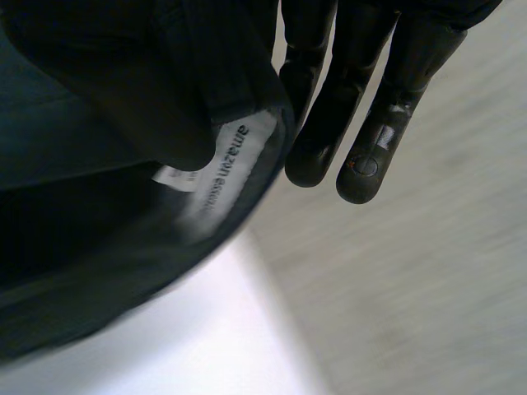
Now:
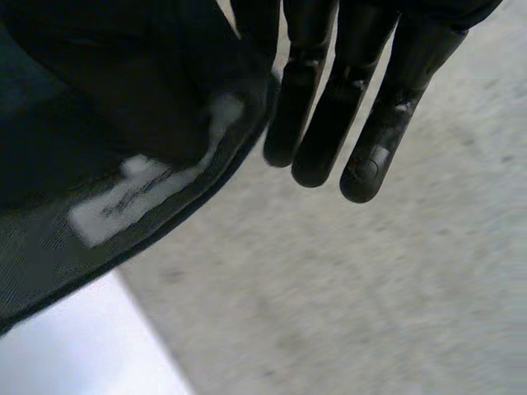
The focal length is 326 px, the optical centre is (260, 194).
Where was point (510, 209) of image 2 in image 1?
out of view
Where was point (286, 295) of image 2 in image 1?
[387, 296]
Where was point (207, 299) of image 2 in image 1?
[314, 287]
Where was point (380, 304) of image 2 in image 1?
[490, 324]
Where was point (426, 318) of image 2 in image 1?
out of view
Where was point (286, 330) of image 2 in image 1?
[384, 328]
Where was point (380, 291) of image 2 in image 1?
[490, 310]
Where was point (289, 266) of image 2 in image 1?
[393, 270]
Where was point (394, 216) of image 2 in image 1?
[517, 234]
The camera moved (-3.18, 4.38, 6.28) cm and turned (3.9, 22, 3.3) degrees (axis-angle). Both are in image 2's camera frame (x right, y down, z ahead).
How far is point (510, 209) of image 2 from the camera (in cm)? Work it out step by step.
Same point in image 1: out of view, so can't triangulate
Estimated depth ~ 49.2 cm
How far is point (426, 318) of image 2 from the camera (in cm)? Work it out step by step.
Same point in image 1: out of view, so can't triangulate
Estimated depth ~ 47.8 cm
